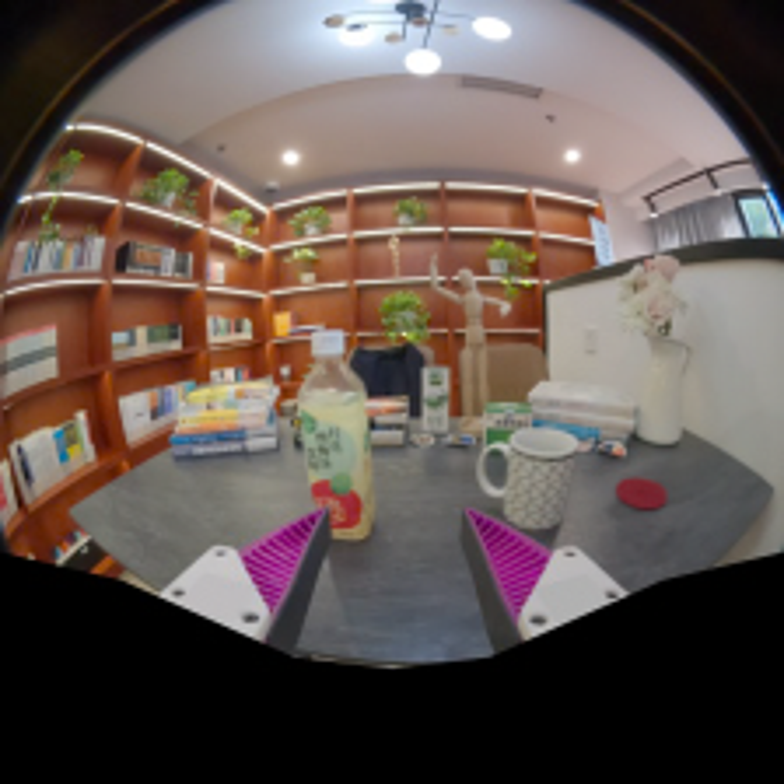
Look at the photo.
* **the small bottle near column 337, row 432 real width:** 6 cm
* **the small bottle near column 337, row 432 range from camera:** 27 cm
